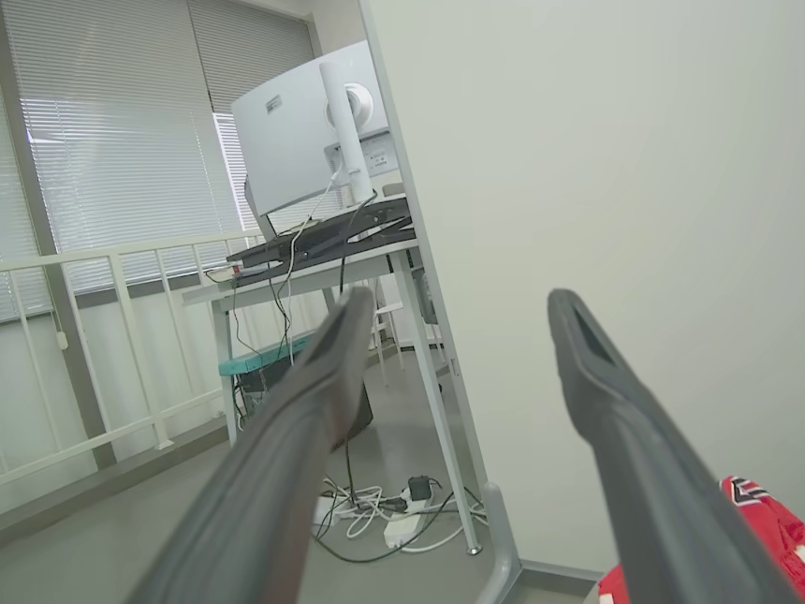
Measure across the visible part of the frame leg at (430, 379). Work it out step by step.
Real span ≈ 74.8 cm
Edges: (397, 251), (475, 553)
Span in the image = √((475 - 397)² + (553 - 251)²) = 312 px
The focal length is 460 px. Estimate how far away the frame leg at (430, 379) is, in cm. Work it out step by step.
Depth = focal length × real span / span in the image = 460 × 74.8 / 312 = 110.3 cm
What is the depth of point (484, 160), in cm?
80.4
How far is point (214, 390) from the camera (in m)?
2.498
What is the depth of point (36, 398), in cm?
197.0
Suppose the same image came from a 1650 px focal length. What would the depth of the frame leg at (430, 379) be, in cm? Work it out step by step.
Depth = focal length × real span / span in the image = 1650 × 74.8 / 312 = 395.6 cm
